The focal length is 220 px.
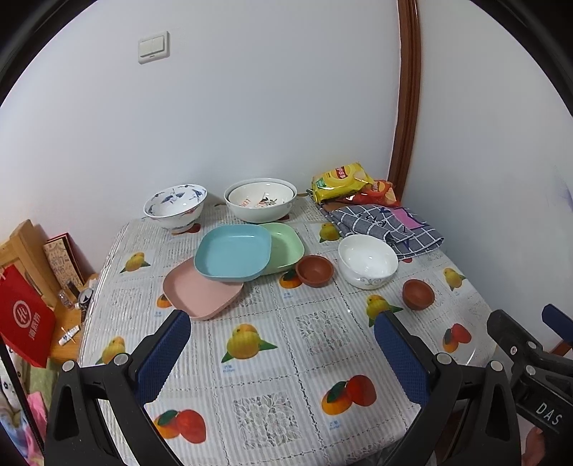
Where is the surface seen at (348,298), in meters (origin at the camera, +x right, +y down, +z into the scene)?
(0.122, 0.091, 0.394)

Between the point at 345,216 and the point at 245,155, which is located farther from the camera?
the point at 245,155

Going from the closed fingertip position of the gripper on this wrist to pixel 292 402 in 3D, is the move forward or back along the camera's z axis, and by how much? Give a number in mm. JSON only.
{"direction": "forward", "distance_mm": 120}

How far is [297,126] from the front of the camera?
59.5 cm

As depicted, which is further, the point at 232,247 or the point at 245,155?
the point at 245,155

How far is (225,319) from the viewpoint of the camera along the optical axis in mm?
356

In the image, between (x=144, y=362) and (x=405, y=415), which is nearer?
(x=144, y=362)

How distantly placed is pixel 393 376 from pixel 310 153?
643mm

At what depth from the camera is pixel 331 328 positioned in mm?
344

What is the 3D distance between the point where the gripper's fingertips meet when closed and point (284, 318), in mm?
245

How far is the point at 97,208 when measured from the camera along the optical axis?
535 millimetres

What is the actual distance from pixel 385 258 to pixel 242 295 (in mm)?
290

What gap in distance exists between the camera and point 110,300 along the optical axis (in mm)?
359

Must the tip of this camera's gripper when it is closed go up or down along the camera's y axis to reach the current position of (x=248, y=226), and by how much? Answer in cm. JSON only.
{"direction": "up", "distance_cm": 8.2}

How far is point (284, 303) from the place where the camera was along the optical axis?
1.265ft

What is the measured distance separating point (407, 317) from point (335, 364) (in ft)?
0.57

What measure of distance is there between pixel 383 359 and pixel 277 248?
0.32 metres

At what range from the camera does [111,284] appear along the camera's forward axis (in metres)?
0.39

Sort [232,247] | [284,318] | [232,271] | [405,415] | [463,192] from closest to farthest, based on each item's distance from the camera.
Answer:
1. [405,415]
2. [284,318]
3. [232,271]
4. [232,247]
5. [463,192]

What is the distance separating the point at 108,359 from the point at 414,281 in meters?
0.60

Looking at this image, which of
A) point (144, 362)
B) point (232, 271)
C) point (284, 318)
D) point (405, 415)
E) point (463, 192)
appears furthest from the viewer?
point (463, 192)

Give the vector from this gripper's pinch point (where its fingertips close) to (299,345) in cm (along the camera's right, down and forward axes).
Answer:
(2.5, 11.5, 19.1)

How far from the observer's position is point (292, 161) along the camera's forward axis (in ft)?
2.17

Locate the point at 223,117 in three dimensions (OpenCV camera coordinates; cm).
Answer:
(-16.8, -37.1, 52.4)

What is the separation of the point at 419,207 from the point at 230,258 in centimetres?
69.6

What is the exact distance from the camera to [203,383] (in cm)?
26.4

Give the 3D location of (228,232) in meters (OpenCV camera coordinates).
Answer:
(-0.116, -0.037, 0.458)
